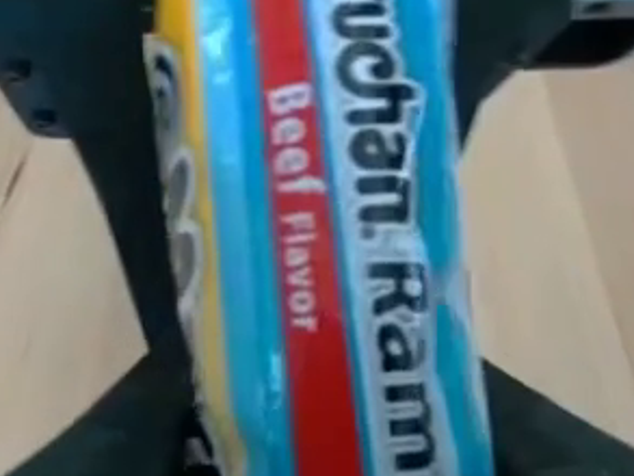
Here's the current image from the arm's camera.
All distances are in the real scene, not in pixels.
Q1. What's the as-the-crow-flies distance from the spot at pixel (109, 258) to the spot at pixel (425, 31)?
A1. 21.4 cm.

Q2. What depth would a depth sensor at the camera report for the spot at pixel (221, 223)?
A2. 7.2 cm.

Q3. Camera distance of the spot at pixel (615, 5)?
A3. 14.5 cm.

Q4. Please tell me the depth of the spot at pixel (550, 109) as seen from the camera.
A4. 34.1 cm.

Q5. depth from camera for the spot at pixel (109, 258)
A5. 26.8 cm.

